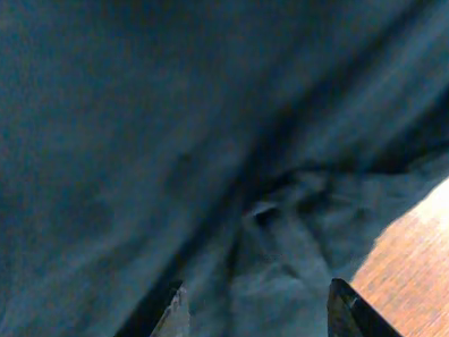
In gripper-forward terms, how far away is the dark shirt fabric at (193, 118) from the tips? roughly 7.2 centimetres
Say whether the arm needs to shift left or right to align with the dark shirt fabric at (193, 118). left
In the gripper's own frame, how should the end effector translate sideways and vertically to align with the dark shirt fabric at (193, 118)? left by 2.6 centimetres / up by 2.5 centimetres
